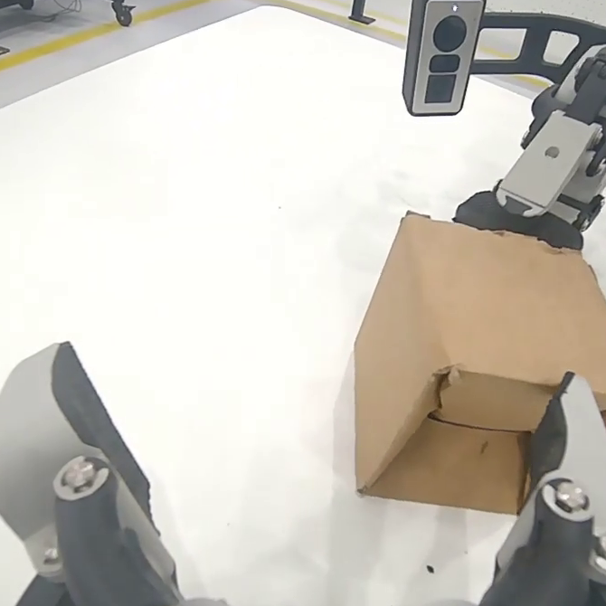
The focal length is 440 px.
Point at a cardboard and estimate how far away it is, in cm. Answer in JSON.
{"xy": [471, 331], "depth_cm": 12.8}
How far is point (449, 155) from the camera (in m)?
0.390
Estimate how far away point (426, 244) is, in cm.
15.9
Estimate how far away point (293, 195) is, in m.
0.304
